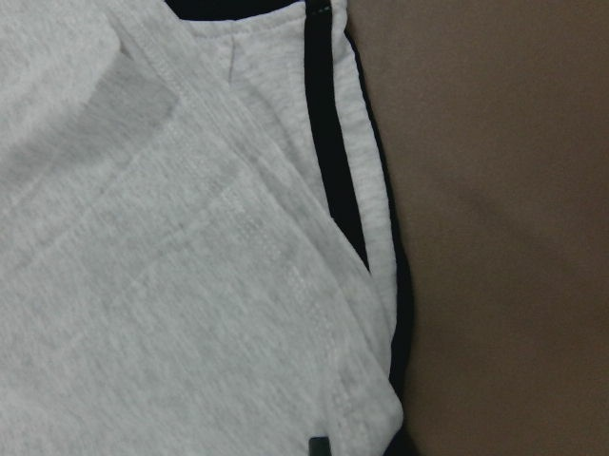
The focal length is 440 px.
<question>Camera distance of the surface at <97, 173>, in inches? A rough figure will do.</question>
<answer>8 inches</answer>
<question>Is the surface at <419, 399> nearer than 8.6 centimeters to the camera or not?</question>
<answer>No</answer>
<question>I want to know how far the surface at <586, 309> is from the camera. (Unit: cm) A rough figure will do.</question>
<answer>15 centimeters</answer>
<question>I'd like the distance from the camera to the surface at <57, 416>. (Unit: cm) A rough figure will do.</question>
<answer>19 centimeters</answer>
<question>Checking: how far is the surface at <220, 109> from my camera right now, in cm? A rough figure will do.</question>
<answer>18 centimeters</answer>
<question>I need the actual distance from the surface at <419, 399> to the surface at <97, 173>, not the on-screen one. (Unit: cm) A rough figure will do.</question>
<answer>16 centimeters</answer>
